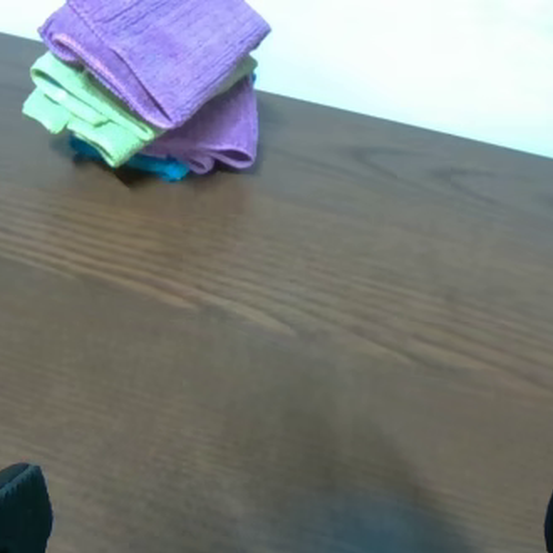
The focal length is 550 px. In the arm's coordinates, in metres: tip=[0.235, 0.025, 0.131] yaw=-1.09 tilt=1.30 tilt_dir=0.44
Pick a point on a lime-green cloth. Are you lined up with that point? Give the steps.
Lime-green cloth: pixel (72, 106)
Where the gripper would land, going straight down: below the image
Offset right in the image ≈ -0.142 m
Offset up in the image ≈ 0.318 m
Image right, in the arm's axes = (cos(yaw), sin(yaw)) = (cos(-1.09), sin(-1.09)) = (0.462, -0.887)
Image up, in the arm's axes = (-sin(yaw), cos(yaw)) = (0.887, 0.462)
Move = offset right · image right + offset up · image up = -0.142 · (0.462, -0.887) + 0.318 · (0.887, 0.462) = (0.216, 0.273) m
Target = tip + move = (0.235, 0.025) + (0.216, 0.273) = (0.451, 0.298) m
Distance to move = √(0.216² + 0.273²) = 0.348 m
Lined up (within 0.02 m)? 0.348 ≥ 0.02, so no
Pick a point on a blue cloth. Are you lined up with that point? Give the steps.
Blue cloth: pixel (168, 168)
Where the gripper would land, going straight down: below the image
Offset right in the image ≈ -0.080 m
Offset up in the image ≈ 0.337 m
Image right, in the arm's axes = (cos(yaw), sin(yaw)) = (cos(-1.09), sin(-1.09)) = (0.462, -0.887)
Image up, in the arm's axes = (-sin(yaw), cos(yaw)) = (0.887, 0.462)
Move = offset right · image right + offset up · image up = -0.080 · (0.462, -0.887) + 0.337 · (0.887, 0.462) = (0.262, 0.227) m
Target = tip + move = (0.235, 0.025) + (0.262, 0.227) = (0.497, 0.252) m
Distance to move = √(0.262² + 0.227²) = 0.347 m
Lined up (within 0.02 m)? 0.347 ≥ 0.02, so no
